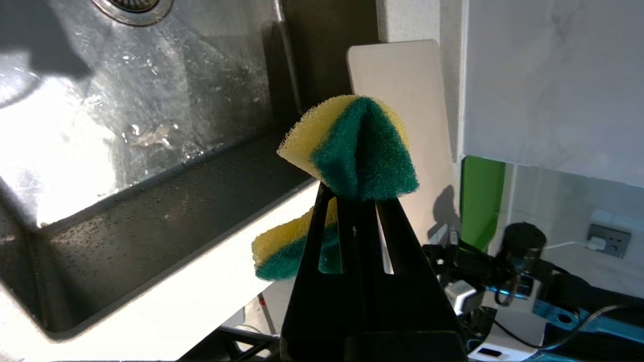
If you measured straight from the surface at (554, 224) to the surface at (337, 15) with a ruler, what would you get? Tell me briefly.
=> Close to 94.6 cm.
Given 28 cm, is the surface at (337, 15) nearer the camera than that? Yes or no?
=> no
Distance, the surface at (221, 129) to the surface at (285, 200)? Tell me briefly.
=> roughly 21.3 cm
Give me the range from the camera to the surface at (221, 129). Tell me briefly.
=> Depth: 57.1 cm.
